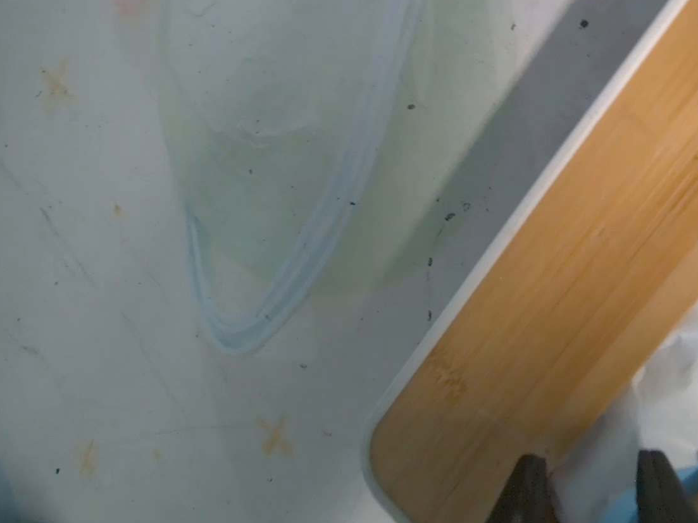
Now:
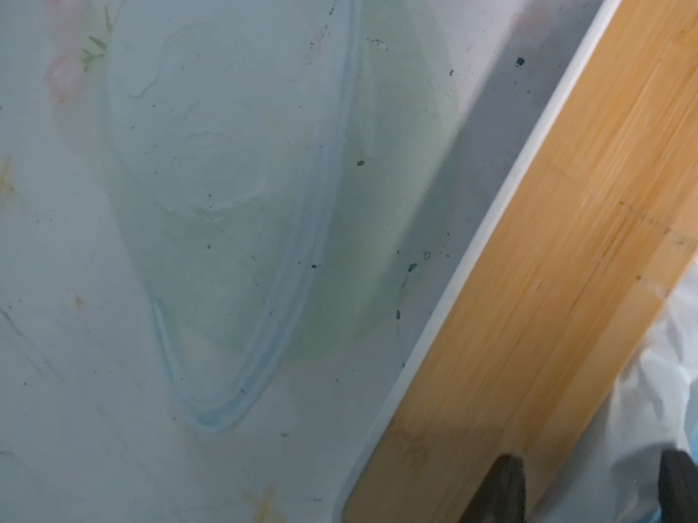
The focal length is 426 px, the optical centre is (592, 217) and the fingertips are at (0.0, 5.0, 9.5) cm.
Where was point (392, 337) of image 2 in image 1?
[422, 283]
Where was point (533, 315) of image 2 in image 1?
[590, 261]
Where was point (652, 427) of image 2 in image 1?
[688, 395]
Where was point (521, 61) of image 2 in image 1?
[585, 23]
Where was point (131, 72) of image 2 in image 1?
out of view
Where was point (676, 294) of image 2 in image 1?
out of view
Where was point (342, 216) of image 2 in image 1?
[386, 157]
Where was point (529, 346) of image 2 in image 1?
[582, 292]
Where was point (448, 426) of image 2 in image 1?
[489, 363]
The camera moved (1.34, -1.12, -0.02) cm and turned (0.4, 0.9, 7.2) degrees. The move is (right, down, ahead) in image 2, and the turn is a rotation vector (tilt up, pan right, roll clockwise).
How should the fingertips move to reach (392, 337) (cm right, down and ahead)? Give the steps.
In image 1: (422, 283)
Lens distortion: small
Corrected for the turn = (422, 283) rotated by (-0.4, -0.9, -7.2) degrees = (424, 308)
Disparity in x = 424 - 392 = 32 px
Pixels from centre = 424 - 592 = -168 px
Depth = (focal length × move right - pixels from centre × move ahead) / disparity = (426 × 1.34 - (-168) × (-0.02)) / 32 = (570.84 - 3.36) / 32 = 567.48 / 32 = 17.7 cm
Right of the camera ≈ -8.3 cm
Down from the camera ≈ 4.7 cm
From the fingertips = (right, down, depth) - fingertips = (-8.3, 4.7, 17.7) - (0.0, 5.0, 9.5) = (-8.3, -0.3, 8.2) cm
Between the fingers? no
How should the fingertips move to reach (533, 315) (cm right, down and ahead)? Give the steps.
In image 1: (590, 261)
Lens distortion: small
Corrected for the turn = (590, 261) rotated by (-0.4, -0.9, -7.2) degrees = (589, 264)
Disparity in x = 589 - 533 = 56 px
Pixels from centre = 589 - 592 = -3 px
Depth = (focal length × move right - pixels from centre × move ahead) / disparity = (426 × 1.34 - (-3) × (-0.02)) / 56 = (570.84 - 0.06) / 56 = 570.78 / 56 = 10.2 cm
Right of the camera = (x - centre x) × depth / focal length = (533 - 592) × 10.2 / 426 = -1.4 cm
Down from the camera = (y - centre y) × depth / focal length = (315 - 217) × 10.2 / 426 = 2.3 cm
From the fingertips = (right, down, depth) - fingertips = (-1.4, 2.3, 10.2) - (0.0, 5.0, 9.5) = (-1.4, -2.7, 0.7) cm
Between the fingers? no
